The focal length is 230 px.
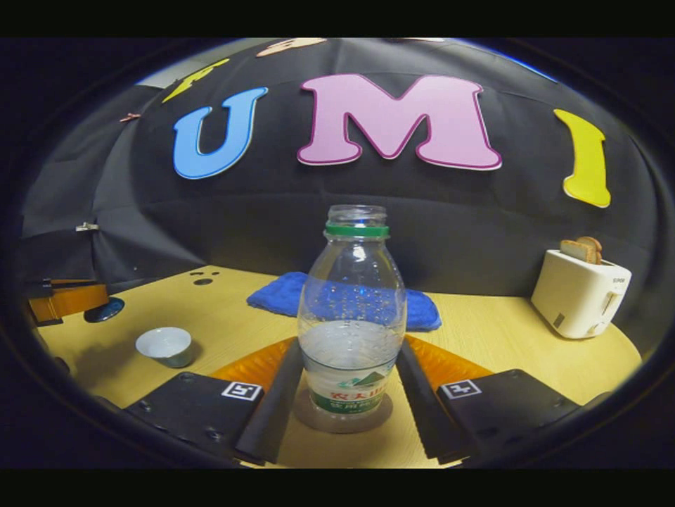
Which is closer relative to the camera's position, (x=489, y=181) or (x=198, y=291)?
(x=489, y=181)

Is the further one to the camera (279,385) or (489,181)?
(489,181)

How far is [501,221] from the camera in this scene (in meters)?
0.397

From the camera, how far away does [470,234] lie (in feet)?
1.404

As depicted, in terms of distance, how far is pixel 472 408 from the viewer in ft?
0.174

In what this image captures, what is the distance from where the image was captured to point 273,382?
8.6cm

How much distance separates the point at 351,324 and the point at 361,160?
41.4 cm

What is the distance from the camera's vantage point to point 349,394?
113 millimetres

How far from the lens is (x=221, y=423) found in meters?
0.047

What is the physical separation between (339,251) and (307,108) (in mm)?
474

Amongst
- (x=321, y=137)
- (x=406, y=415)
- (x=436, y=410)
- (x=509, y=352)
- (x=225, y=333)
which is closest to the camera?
(x=436, y=410)

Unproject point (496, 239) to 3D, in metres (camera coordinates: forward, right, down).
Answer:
(0.413, 0.340, -0.045)

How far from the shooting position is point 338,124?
411 mm

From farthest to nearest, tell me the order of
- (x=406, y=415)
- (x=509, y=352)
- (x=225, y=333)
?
(x=225, y=333), (x=509, y=352), (x=406, y=415)

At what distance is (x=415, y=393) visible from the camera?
0.085 metres

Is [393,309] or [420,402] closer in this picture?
[420,402]

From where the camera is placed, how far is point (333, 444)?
5.07 inches

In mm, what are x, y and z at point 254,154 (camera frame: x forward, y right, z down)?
(479, -193, -269)

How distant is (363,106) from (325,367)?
0.501m

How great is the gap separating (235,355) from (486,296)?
0.533 meters

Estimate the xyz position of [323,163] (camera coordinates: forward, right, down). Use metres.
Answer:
(0.447, -0.030, -0.212)

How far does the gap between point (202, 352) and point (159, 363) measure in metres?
0.076

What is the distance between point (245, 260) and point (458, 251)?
1.763 ft
